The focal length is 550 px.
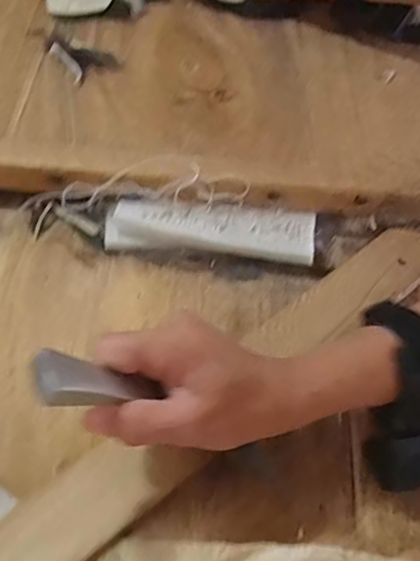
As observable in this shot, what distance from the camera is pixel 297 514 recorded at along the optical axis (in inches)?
12.04

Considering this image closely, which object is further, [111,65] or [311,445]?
[111,65]

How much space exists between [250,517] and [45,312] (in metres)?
0.189

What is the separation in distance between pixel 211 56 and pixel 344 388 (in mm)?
337

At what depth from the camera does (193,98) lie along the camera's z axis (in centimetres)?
46.7

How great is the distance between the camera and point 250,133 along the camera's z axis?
0.444 metres

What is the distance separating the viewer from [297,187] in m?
0.405

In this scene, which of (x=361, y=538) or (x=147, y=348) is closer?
(x=147, y=348)

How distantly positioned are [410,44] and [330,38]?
7.1 centimetres

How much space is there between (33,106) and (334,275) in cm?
26.5

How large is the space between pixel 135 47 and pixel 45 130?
5.21 inches

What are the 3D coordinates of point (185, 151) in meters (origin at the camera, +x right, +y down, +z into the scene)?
(-0.019, -0.096, 0.424)

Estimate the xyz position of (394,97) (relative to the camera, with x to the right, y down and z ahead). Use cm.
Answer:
(15.3, -15.1, 48.2)

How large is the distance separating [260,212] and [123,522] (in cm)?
23.8

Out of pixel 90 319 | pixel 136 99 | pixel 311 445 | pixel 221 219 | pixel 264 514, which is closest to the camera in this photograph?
pixel 264 514

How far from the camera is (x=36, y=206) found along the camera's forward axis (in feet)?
1.360

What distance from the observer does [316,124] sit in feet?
1.494

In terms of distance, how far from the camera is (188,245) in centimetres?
39.6

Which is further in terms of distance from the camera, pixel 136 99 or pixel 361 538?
pixel 136 99

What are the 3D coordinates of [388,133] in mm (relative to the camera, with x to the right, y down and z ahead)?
(139, -114, 451)

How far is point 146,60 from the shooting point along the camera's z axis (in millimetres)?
493

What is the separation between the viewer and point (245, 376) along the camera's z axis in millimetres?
268

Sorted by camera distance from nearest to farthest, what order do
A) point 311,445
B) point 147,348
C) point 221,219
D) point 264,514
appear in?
point 147,348 → point 264,514 → point 311,445 → point 221,219
